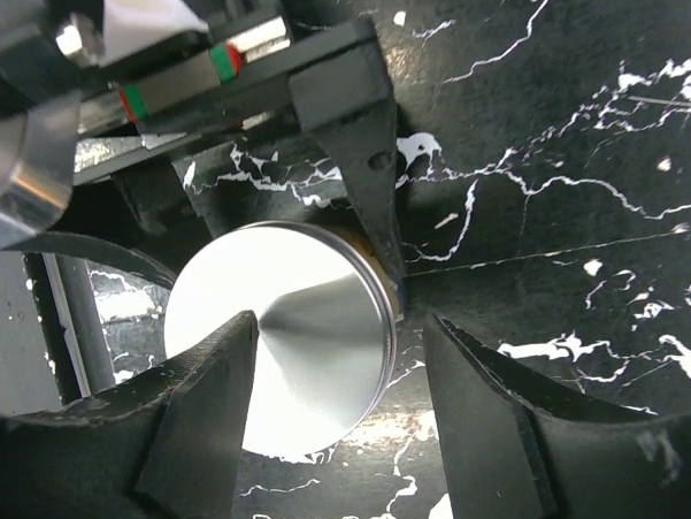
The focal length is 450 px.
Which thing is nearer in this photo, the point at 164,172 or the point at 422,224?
the point at 164,172

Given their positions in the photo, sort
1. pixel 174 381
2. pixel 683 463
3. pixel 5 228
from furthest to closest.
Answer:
pixel 174 381, pixel 5 228, pixel 683 463

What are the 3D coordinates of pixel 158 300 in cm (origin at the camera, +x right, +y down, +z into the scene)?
(-10.3, 2.3, 24.5)

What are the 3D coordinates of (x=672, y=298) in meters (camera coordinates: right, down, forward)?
(0.137, 0.016, 0.187)

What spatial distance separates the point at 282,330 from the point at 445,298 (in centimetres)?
8.8

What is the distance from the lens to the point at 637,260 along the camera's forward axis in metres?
0.188

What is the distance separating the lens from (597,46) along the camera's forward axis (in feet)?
0.596

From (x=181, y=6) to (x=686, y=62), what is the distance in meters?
0.187

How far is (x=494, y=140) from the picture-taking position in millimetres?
195

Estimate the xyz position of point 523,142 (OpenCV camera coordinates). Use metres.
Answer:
(0.076, -0.050, 0.193)

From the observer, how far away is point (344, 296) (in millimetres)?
148

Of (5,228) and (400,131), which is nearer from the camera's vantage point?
(5,228)

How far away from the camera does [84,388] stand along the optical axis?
0.272m

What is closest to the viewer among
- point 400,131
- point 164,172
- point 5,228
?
point 5,228

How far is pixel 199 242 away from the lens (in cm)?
19.3

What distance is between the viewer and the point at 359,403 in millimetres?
150

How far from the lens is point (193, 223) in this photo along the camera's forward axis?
0.192m

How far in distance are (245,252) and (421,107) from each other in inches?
4.13

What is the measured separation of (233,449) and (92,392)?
0.202 m

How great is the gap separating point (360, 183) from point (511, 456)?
3.76 inches

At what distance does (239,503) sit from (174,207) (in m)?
0.172

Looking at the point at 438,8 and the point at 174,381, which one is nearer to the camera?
the point at 174,381

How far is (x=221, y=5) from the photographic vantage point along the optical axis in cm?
12.5
